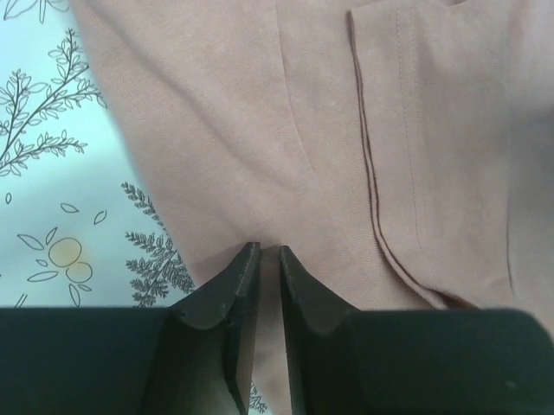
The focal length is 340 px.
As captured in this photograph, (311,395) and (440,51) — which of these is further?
(440,51)

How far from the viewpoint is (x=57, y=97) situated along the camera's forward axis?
5.28 inches

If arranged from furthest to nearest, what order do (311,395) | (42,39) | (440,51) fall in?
(440,51) → (42,39) → (311,395)

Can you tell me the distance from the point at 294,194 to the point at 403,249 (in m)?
0.06

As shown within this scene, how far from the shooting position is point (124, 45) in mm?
132

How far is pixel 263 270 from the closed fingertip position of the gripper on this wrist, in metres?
0.009

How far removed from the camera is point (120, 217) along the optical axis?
0.462ft

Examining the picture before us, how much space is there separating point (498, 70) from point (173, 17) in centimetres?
15.7

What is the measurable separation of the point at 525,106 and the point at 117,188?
0.20 metres

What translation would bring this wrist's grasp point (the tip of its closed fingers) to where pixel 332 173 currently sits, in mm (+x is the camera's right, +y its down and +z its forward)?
(30, -35, 6)

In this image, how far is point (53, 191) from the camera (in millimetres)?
135

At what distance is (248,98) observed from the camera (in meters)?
0.14

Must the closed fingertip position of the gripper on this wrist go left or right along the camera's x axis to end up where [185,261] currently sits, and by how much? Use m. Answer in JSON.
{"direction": "left", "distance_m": 0.035}

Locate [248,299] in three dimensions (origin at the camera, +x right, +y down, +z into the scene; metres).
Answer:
(-0.006, 0.026, 0.099)

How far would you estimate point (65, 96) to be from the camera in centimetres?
13.5

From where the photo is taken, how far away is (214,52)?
5.52 inches

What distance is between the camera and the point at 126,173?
5.55 inches

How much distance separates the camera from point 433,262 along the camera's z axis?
167 millimetres

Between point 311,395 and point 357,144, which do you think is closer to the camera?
point 311,395

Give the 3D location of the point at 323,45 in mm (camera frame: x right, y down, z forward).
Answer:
(24, -74, 150)

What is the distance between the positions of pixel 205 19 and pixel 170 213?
82 mm

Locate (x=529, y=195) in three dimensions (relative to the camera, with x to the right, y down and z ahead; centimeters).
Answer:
(13.9, -0.8, 18.0)

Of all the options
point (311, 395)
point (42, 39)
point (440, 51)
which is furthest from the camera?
point (440, 51)

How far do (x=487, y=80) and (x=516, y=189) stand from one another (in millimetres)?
59

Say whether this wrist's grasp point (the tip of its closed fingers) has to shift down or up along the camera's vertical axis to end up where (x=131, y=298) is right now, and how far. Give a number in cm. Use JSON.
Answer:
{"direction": "down", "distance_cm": 1.9}

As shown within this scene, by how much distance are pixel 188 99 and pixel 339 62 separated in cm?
7.0

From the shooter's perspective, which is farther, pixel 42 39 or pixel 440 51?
pixel 440 51
